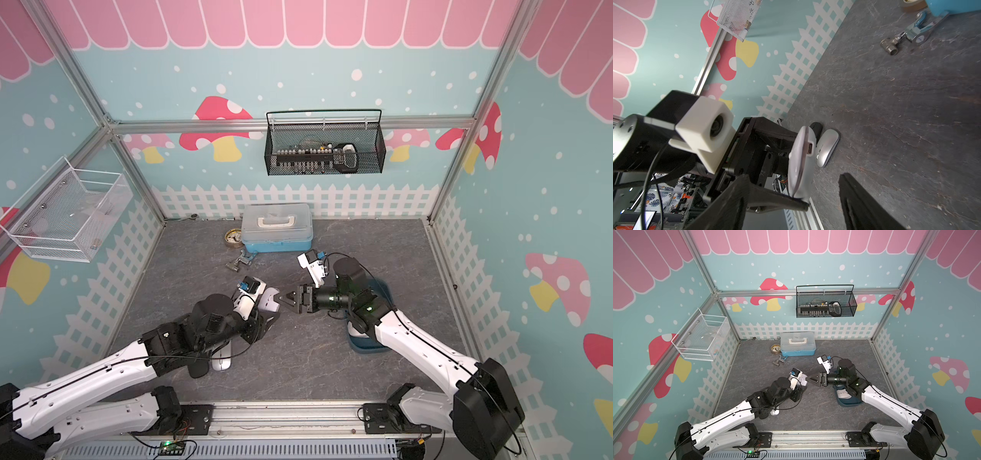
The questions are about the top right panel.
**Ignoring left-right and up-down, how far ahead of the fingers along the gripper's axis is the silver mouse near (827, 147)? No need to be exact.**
Roughly 23 centimeters.

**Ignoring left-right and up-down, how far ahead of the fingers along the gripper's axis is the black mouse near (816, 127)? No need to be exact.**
Roughly 31 centimeters.

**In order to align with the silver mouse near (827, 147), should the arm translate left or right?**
From what I can see, right.

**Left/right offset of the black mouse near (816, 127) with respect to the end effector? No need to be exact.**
Close to 7 centimeters right.

